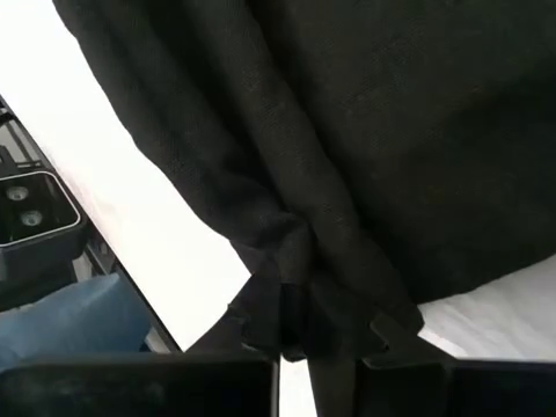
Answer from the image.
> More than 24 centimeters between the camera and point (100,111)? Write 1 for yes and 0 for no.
0
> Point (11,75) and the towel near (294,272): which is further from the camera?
Point (11,75)
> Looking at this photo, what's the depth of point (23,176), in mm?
198 millimeters
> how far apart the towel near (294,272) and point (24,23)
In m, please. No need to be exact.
0.20 meters
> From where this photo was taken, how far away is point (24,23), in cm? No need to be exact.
19 centimeters
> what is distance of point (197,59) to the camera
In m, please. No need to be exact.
0.12 meters
